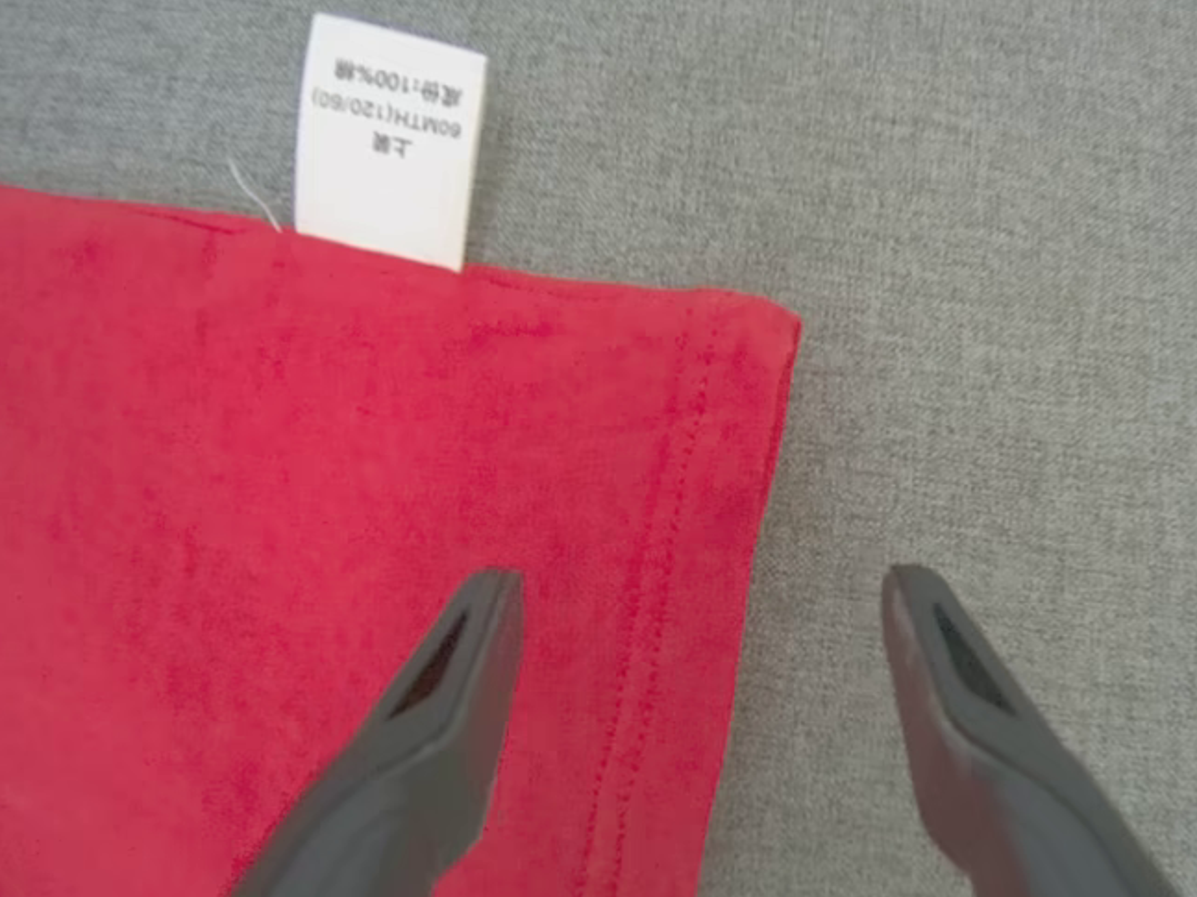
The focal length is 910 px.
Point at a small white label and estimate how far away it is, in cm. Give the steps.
Location: (393, 86)
Edge pixels: (372, 248), (400, 34)
Size in pixels = √((400 - 372)² + (248 - 34)²) = 216 px
True size ≈ 3.1 cm
Depth = focal length · true size / size in pixels = 910 · 3.1 / 216 = 13.1 cm
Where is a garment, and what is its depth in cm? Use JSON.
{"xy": [47, 474], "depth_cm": 13.6}
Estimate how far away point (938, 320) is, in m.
0.15
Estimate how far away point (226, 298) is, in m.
0.14
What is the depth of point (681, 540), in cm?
14.1
